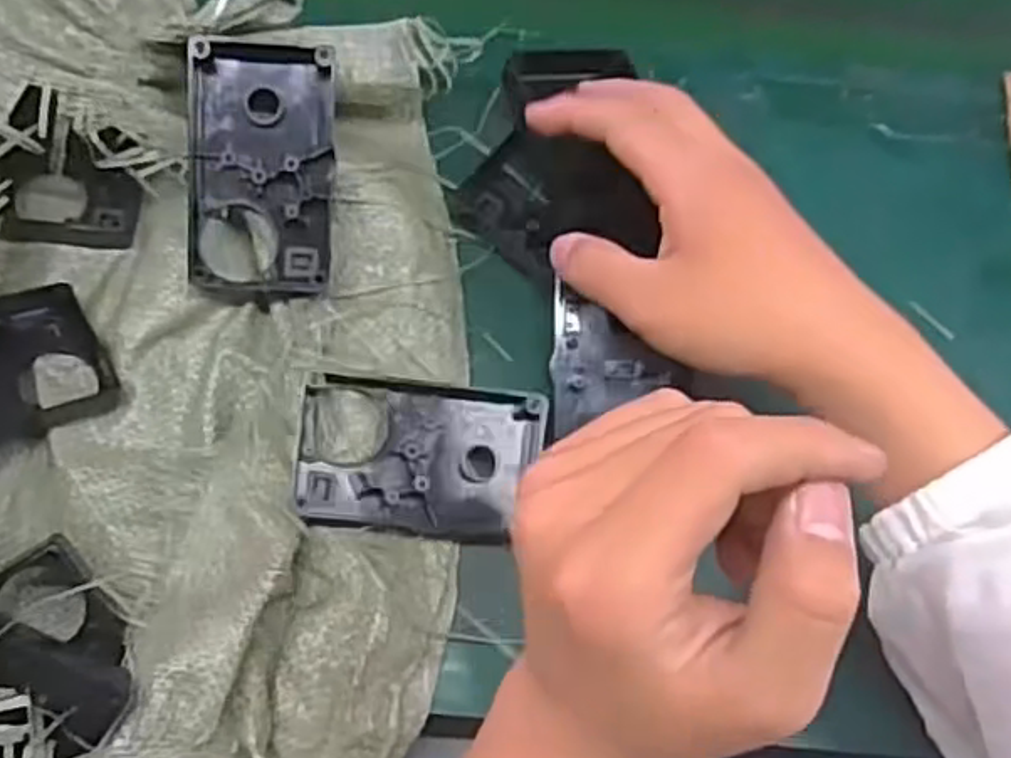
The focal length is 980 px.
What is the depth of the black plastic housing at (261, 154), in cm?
42.1
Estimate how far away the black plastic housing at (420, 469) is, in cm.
40.1
